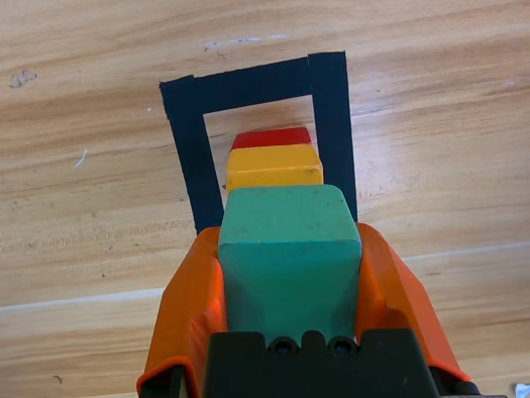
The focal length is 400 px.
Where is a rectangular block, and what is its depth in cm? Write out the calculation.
Pixel: (290, 243)
Opposite edges: (222, 267), (360, 260)
Span in pixels = sqrt((360 - 222)**2 + (267 - 260)**2) = 138 px
Physical span ~ 4.0 cm
Distance = focal length * physical span / span in pixels = 400 * 4.0 / 138 = 11.6 cm
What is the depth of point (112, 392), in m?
0.31
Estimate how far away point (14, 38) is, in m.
0.21
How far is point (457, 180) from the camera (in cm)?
23.6
